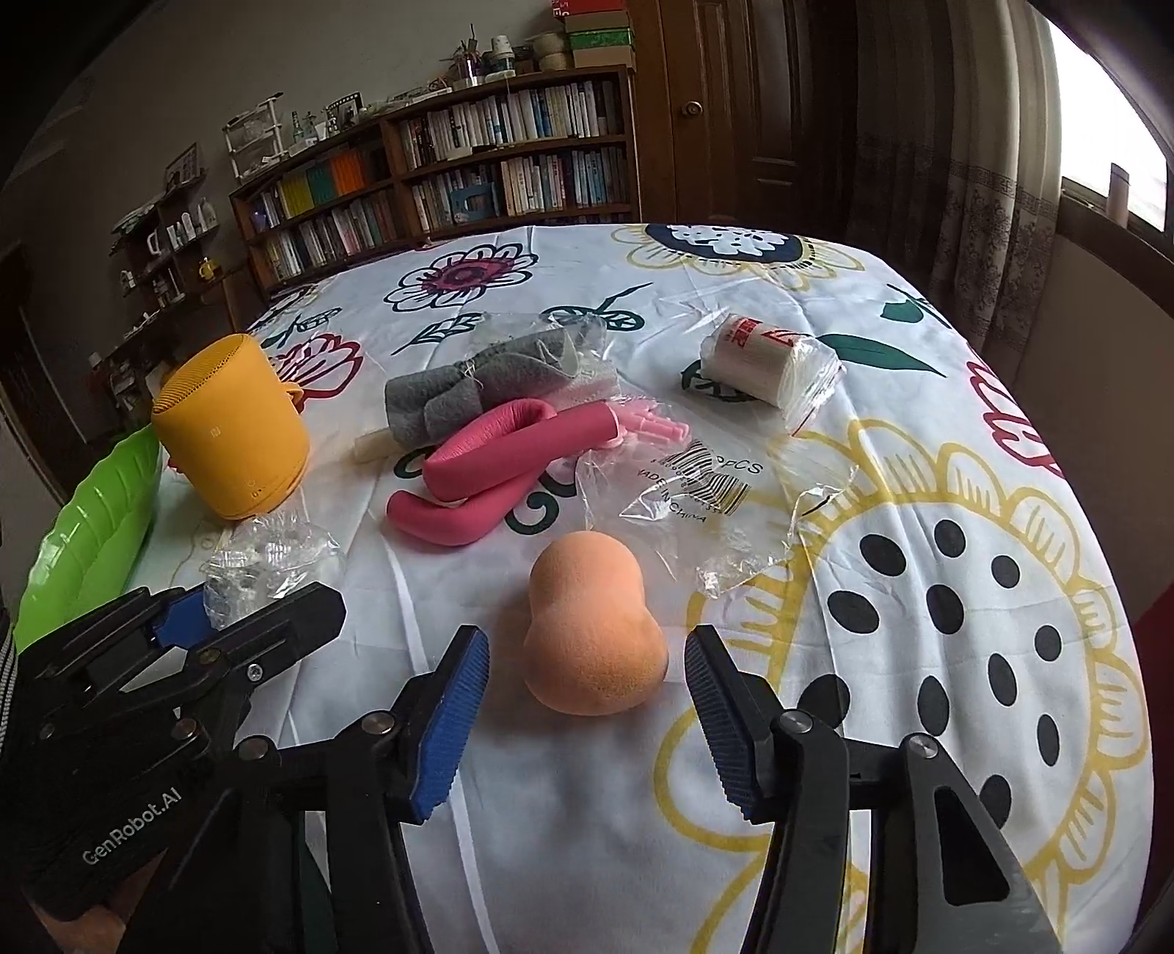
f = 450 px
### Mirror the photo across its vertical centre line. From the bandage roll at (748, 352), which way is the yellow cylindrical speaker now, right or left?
right

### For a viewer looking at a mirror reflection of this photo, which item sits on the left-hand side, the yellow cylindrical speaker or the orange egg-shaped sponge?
the orange egg-shaped sponge

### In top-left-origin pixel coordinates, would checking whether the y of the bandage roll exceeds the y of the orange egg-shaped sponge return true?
no

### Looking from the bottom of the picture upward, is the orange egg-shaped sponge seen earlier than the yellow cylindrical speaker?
yes

